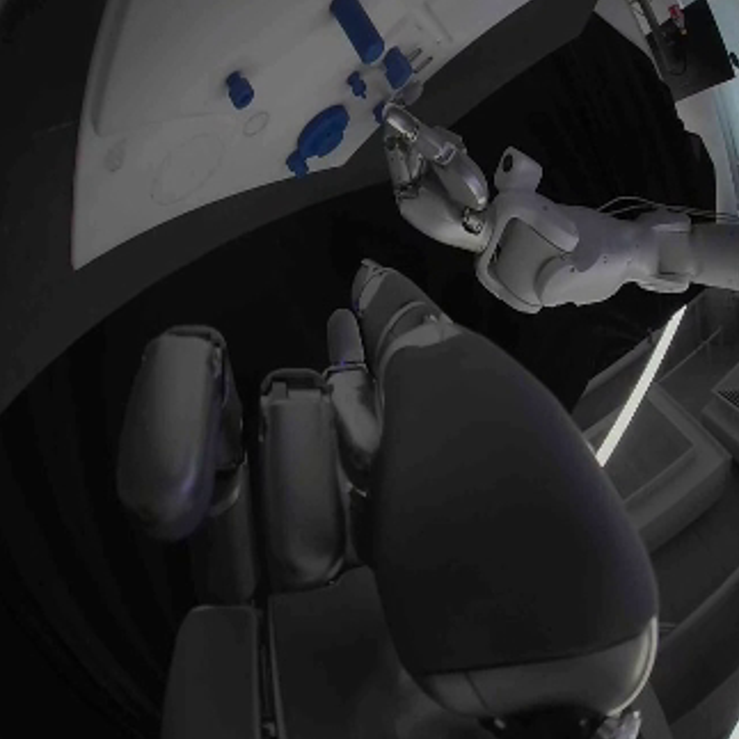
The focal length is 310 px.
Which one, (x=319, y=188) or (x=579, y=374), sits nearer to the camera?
(x=319, y=188)

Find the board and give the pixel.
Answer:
(181, 12)

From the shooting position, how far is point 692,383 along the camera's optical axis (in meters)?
1.669

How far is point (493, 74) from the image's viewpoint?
0.457m

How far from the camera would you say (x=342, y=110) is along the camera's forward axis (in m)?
0.282

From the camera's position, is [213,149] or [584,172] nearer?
[213,149]

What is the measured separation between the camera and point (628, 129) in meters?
0.822

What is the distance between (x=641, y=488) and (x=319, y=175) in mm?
2458

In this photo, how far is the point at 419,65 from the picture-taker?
277 mm

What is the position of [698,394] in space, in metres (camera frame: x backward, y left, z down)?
(-1.578, -2.692, 0.165)

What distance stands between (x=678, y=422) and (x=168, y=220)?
289.2 cm

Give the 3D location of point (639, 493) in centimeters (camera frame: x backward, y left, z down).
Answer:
(-155.0, -187.6, 71.8)

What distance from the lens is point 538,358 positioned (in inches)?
42.09

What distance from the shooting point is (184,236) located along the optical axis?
0.946ft

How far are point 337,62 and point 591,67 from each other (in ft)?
4.209

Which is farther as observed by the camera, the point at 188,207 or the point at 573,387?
the point at 573,387

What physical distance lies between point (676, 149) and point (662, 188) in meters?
0.192

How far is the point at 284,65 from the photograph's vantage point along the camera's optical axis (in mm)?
164
